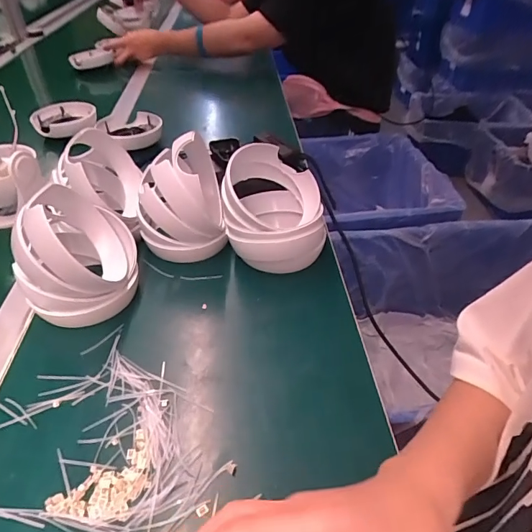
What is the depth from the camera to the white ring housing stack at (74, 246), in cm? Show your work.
Edge pixels: (67, 186), (67, 327)
Real span across the line of sight ≈ 14.8 cm
Span in pixels = 327 - 186 = 141 px
Focal length ≈ 420 px
Depth = focal length * real span / span in pixels = 420 * 14.8 / 141 = 44.1 cm
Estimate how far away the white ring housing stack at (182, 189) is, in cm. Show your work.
Edge pixels: (181, 134), (203, 260)
Real span across the line of sight ≈ 15.6 cm
Span in pixels = sqrt((203 - 181)^2 + (260 - 134)^2) = 128 px
Depth = focal length * real span / span in pixels = 420 * 15.6 / 128 = 51.2 cm
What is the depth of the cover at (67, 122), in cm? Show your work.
Edge pixels: (29, 122), (96, 113)
Real span across the line of sight ≈ 12.9 cm
Span in pixels = sqrt((96 - 29)^2 + (122 - 113)^2) = 68 px
Depth = focal length * real span / span in pixels = 420 * 12.9 / 68 = 79.7 cm
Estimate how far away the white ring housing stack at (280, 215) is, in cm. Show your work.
Edge pixels: (271, 143), (271, 273)
Real span across the line of sight ≈ 15.7 cm
Span in pixels = 273 - 143 = 130 px
Depth = focal length * real span / span in pixels = 420 * 15.7 / 130 = 50.7 cm
